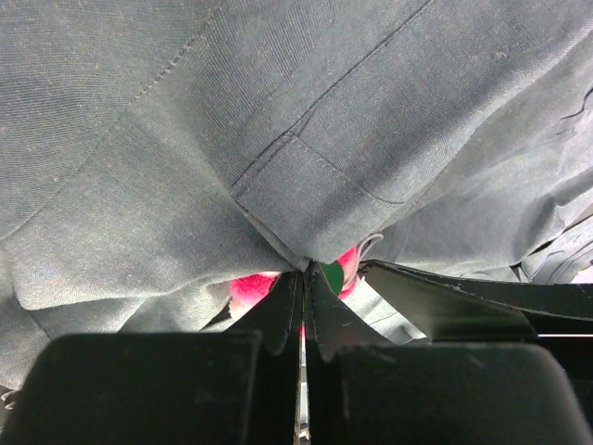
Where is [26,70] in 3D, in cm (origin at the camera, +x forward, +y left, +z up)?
(8.1, 6.2, 3.4)

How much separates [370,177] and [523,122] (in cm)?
10.6

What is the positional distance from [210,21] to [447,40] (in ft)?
0.215

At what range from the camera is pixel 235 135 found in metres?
0.105

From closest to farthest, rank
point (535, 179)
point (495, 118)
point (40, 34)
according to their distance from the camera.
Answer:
1. point (40, 34)
2. point (495, 118)
3. point (535, 179)

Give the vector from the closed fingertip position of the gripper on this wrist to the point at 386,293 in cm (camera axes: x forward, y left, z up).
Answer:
(4.9, -4.6, -1.9)

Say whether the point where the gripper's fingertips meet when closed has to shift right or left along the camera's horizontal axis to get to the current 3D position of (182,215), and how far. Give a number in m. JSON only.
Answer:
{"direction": "left", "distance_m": 0.040}

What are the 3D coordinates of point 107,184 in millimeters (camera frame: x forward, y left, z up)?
(104, 56, 11)

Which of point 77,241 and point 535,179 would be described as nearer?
point 77,241

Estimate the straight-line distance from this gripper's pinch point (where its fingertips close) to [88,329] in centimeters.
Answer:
9.7

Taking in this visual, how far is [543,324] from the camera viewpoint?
169 millimetres

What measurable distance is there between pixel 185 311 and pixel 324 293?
8.8 cm

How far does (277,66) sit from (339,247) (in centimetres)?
6.7

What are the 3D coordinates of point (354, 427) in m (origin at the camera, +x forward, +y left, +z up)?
(0.030, -0.004, -0.017)

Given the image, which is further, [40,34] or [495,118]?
[495,118]

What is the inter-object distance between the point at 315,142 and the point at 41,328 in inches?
5.60

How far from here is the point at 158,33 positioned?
3.28 inches

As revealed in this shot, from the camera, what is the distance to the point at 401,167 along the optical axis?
11.8 cm

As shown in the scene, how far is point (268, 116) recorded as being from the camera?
0.103 metres

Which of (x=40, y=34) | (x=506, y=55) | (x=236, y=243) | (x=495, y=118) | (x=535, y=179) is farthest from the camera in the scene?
(x=535, y=179)

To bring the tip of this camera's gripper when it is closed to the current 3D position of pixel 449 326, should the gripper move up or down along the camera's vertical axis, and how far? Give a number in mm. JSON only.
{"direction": "down", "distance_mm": 37}

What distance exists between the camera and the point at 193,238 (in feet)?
0.415

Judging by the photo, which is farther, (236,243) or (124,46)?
(236,243)

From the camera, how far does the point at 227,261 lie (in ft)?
0.436

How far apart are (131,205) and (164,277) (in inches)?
1.21

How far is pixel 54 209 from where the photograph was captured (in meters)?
0.101

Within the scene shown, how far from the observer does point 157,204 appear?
115 mm
